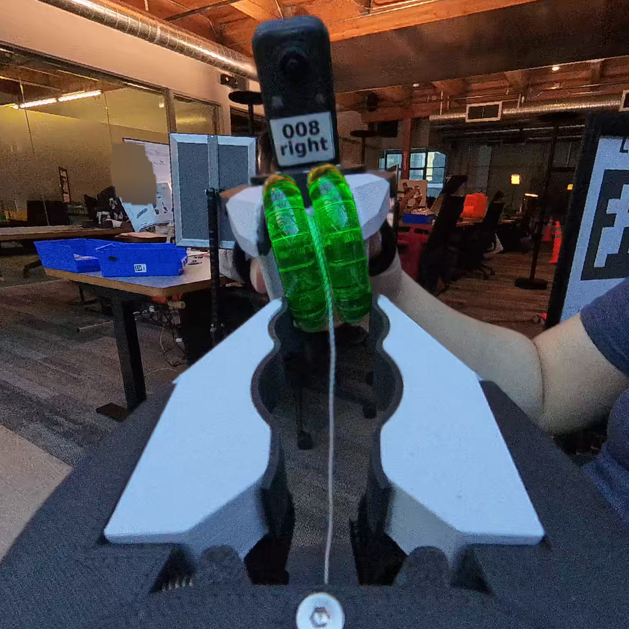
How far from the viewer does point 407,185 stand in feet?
15.41

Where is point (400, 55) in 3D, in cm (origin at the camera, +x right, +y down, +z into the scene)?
(107.7, -312.0, 508.3)

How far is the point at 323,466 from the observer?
1522mm

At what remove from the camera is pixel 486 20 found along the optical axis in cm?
451.3

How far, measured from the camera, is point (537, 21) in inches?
167.94

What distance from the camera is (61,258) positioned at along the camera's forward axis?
1.65 meters

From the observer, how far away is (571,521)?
2.39 inches

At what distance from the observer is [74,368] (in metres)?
2.45

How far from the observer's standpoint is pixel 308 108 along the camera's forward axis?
0.26 m

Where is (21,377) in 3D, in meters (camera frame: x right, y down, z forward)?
(-1.617, 0.365, 2.324)

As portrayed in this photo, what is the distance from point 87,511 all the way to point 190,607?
0.03 m

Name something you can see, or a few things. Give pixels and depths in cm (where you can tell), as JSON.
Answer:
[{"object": "string", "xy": [331, 429]}, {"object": "yoyo", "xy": [310, 258], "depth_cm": 12.8}]
